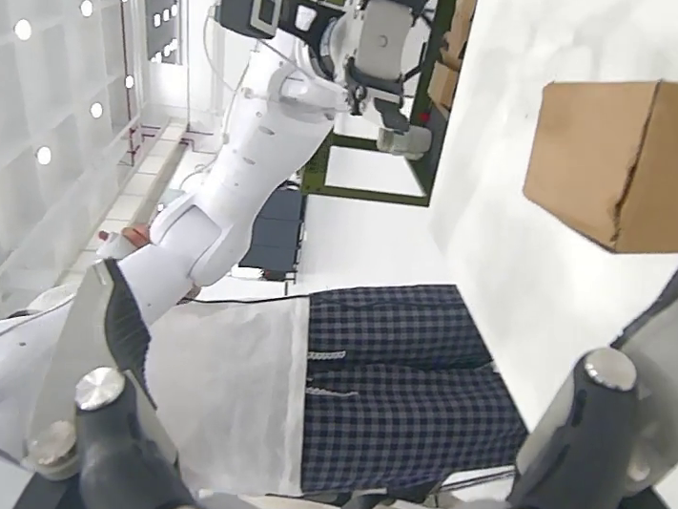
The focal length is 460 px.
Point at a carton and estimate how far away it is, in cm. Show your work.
Position in the image: (648, 166)
Opposite edges: (633, 253), (662, 82)
Span in pixels = √((662 − 633)² + (253 − 82)²) = 173 px
True span ≈ 8.5 cm
Distance = focal length × true span ÷ span in pixels = 460 × 8.5 ÷ 173 = 22.6 cm
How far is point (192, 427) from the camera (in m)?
0.704
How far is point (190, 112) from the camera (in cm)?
667.8
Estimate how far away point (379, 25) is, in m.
0.340
